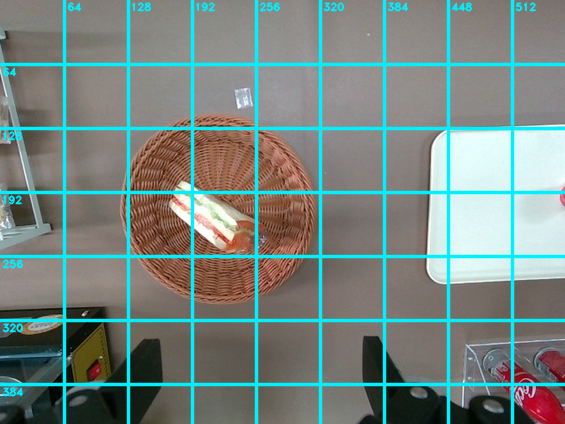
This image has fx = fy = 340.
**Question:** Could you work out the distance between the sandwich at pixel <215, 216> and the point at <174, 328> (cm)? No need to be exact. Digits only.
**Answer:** 27

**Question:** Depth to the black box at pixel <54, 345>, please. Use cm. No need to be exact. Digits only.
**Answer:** 48

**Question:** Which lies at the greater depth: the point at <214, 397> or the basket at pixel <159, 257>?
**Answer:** point at <214, 397>

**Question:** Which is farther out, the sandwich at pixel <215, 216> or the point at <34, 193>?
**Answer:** point at <34, 193>

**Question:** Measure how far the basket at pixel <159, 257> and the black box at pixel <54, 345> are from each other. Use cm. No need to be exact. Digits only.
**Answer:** 18

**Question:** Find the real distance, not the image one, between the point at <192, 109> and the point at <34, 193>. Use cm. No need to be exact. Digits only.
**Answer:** 29

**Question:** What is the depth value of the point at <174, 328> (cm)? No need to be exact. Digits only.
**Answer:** 61

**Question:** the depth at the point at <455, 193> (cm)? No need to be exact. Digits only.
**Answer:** 57

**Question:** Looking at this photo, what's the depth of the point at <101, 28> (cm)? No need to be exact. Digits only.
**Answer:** 52

